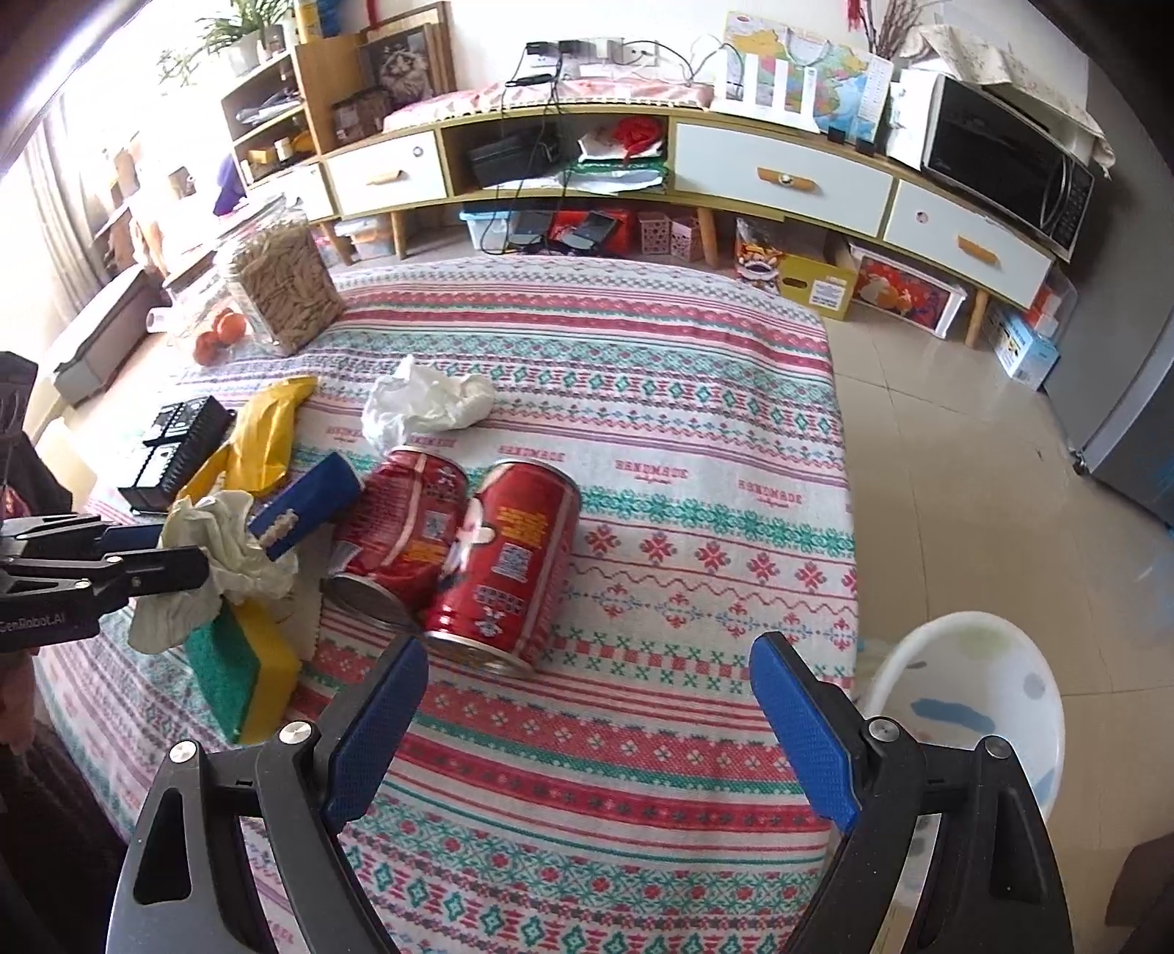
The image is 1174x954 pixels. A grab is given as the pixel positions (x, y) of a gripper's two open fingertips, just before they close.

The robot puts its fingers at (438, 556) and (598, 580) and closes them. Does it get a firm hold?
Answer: Yes

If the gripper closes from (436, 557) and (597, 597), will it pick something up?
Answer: Yes

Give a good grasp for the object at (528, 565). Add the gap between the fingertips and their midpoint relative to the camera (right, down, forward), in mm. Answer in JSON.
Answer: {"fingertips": [[436, 553], [601, 592]], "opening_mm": 81, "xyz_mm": [-34, 25, 201]}

